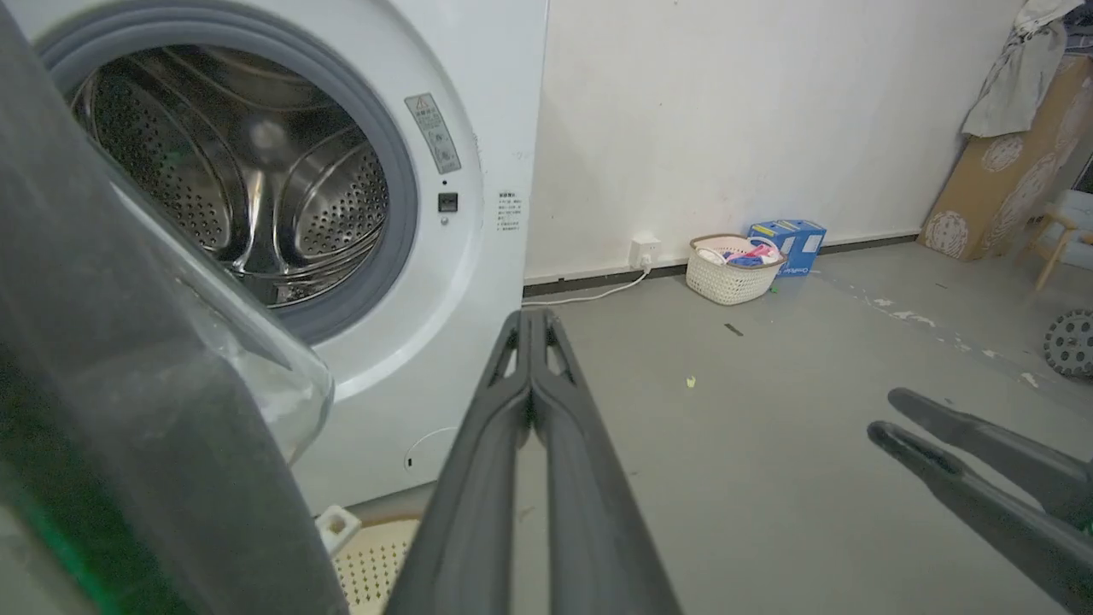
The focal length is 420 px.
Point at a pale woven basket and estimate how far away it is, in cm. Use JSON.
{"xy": [730, 284], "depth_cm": 130.9}
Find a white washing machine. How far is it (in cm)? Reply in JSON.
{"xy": [317, 122], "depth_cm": 68.2}
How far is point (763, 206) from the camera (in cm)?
152.2
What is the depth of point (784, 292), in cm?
146.3
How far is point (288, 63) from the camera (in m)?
0.343
